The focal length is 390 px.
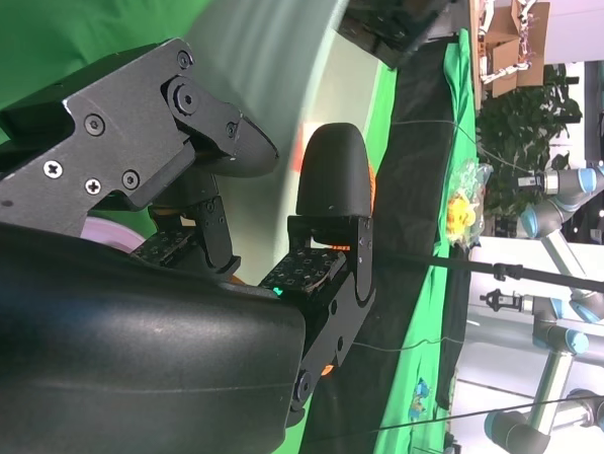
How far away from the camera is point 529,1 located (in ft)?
6.59

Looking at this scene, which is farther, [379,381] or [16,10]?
[379,381]

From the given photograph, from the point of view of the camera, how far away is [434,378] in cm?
109.6

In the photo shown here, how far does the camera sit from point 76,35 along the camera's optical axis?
10.48 inches

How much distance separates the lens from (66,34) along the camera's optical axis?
0.856 ft

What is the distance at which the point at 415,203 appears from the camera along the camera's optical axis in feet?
3.48

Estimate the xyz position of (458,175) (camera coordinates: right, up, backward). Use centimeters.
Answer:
(45.0, 14.7, -111.4)

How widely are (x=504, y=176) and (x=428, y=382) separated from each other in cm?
72.1

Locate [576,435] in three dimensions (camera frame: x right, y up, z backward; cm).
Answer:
(110.0, -83.4, -155.4)

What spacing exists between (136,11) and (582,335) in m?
1.54

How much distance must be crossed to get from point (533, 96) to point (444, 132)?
359.1 cm

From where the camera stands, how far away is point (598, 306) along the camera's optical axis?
59.47 inches

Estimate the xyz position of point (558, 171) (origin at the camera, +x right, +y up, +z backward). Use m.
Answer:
(0.815, 0.175, -1.216)

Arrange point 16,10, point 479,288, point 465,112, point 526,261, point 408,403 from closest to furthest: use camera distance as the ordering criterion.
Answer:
point 16,10
point 408,403
point 465,112
point 479,288
point 526,261

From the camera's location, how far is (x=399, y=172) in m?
1.12

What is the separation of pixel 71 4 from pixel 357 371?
2.889ft

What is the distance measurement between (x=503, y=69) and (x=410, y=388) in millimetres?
1970

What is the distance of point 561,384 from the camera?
127.3cm

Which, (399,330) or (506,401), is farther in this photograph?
(506,401)

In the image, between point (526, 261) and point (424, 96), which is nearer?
point (424, 96)

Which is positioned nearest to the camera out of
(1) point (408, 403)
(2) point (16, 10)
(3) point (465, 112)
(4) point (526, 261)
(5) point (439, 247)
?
(2) point (16, 10)

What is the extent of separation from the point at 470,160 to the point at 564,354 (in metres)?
0.75

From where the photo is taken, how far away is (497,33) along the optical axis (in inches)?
81.24
